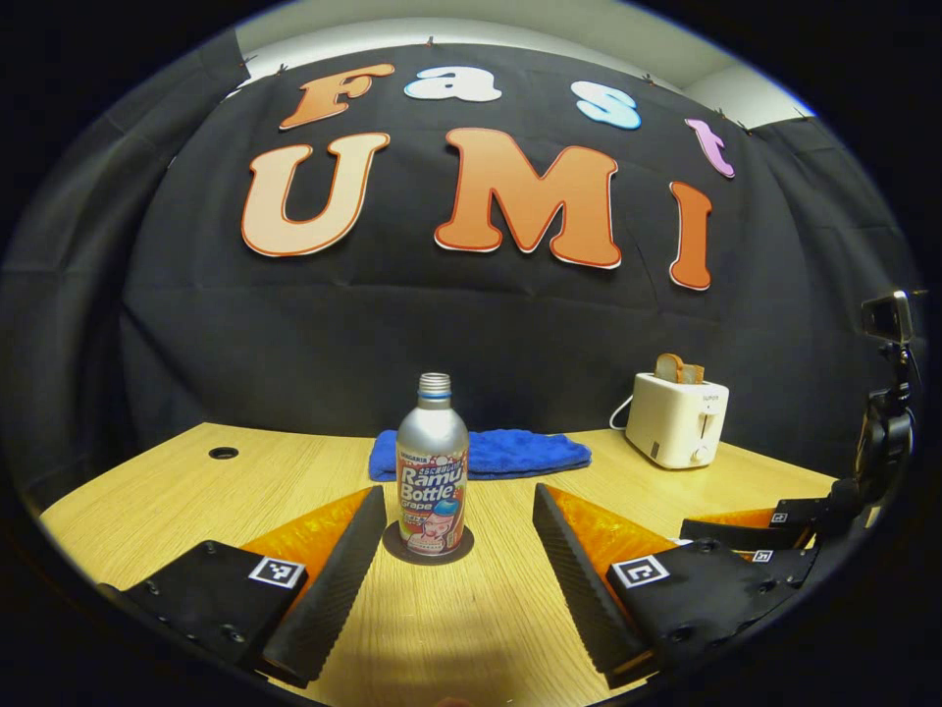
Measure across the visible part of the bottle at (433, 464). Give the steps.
Physical size ≈ 5.4 cm
Edges: (396, 464), (466, 464)
Apparent size = 466 - 396 = 70 px
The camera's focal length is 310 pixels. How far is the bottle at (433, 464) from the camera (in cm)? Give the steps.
Distance = focal length × physical size / apparent size = 310 × 5.4 / 70 = 23.9 cm
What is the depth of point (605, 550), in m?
0.084
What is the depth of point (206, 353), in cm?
46.9
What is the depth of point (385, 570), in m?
0.211
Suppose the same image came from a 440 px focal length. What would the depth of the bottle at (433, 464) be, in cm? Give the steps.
Distance = focal length × physical size / apparent size = 440 × 5.4 / 70 = 33.9 cm
